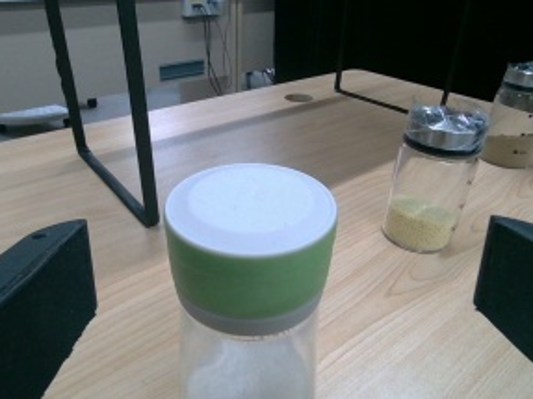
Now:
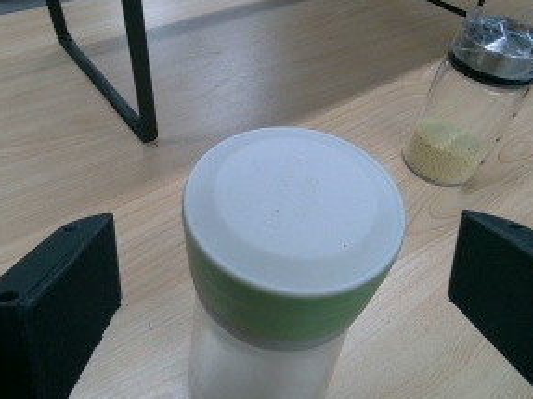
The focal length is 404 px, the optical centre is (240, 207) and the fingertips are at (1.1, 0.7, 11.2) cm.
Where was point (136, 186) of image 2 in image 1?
[137, 262]
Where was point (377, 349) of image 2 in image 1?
[367, 398]
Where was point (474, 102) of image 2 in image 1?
[433, 174]
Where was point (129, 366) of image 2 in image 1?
out of view
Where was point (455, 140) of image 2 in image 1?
[425, 209]
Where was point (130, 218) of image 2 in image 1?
[131, 288]
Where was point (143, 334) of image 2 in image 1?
[137, 390]
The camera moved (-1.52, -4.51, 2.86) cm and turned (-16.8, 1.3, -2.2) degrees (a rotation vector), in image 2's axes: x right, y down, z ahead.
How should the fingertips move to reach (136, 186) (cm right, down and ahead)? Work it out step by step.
In image 1: (137, 262)
Lens distortion: small
Corrected for the turn = (137, 262) rotated by (16.8, -1.3, 2.2) degrees = (127, 138)
Shift in y = 138 - 186 = -48 px
Pixels from centre = 138 - 207 = -69 px
Depth = (focal length * move down - pixels from centre * move ahead) / shift = (404 * (-4.51) - (-69) * 2.86) / (-48) = (-1822.04 - (-197.34)) / (-48) = -1624.7 / (-48) = 33.8 cm
Right of the camera = (x - centre x) * depth / focal length = (136 - 240) * 33.8 / 404 = -8.7 cm
Down from the camera = (y - centre y) * depth / focal length = (186 - 207) * 33.8 / 404 = -1.8 cm
From the fingertips = (right, down, depth) - fingertips = (-8.7, -1.8, 33.8) - (1.1, 0.7, 11.2) = (-9.8, -2.5, 22.6) cm
Would the fingertips close on that exact spot? no
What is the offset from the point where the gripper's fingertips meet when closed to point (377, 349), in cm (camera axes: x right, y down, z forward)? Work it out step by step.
In image 1: (367, 398)
Lens distortion: small
Corrected for the turn = (367, 398) rotated by (16.8, -1.3, 2.2) degrees = (342, 271)
Shift in y = 271 - 349 = -78 px
Pixels from centre = 271 - 207 = 64 px
Depth = (focal length * move down - pixels from centre * move ahead) / shift = (404 * (-4.51) - 64 * 2.86) / (-78) = (-1822.04 - 183.04) / (-78) = -2005.08 / (-78) = 25.7 cm
Right of the camera ≈ 8.8 cm
Down from the camera ≈ 9.1 cm
From the fingertips = (right, down, depth) - fingertips = (8.8, 9.1, 25.7) - (1.1, 0.7, 11.2) = (7.7, 8.4, 14.5) cm
Would the fingertips close on that exact spot? no
